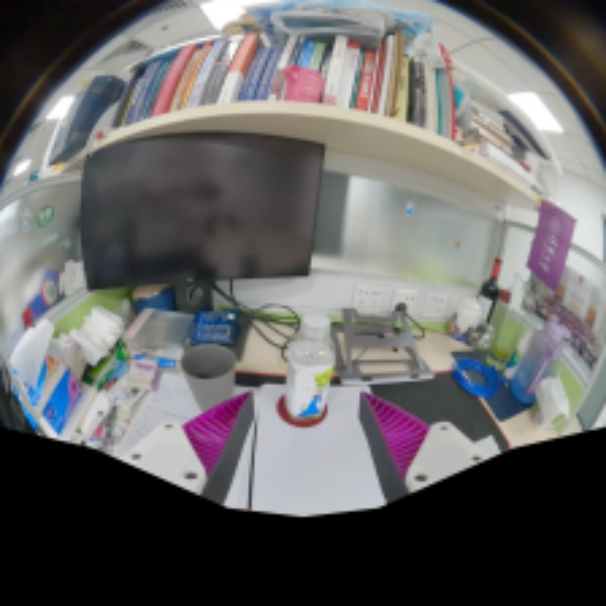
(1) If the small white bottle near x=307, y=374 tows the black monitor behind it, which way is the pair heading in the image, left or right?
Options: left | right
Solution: right
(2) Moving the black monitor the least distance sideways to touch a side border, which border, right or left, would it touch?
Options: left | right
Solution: left
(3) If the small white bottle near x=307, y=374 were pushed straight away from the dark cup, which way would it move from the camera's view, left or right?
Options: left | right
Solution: right
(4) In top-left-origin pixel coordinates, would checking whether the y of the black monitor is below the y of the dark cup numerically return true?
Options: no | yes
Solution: yes
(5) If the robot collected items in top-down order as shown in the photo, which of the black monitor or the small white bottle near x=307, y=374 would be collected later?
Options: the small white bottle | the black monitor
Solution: the small white bottle
